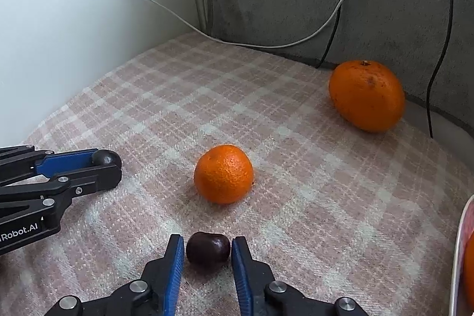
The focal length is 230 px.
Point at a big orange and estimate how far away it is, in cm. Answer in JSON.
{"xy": [367, 96], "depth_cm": 13.7}
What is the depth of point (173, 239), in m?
0.12
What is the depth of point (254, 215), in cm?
14.3
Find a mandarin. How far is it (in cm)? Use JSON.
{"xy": [223, 174], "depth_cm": 13.3}
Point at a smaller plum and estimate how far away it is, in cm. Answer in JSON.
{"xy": [208, 249], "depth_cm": 11.7}
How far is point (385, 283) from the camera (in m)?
0.10
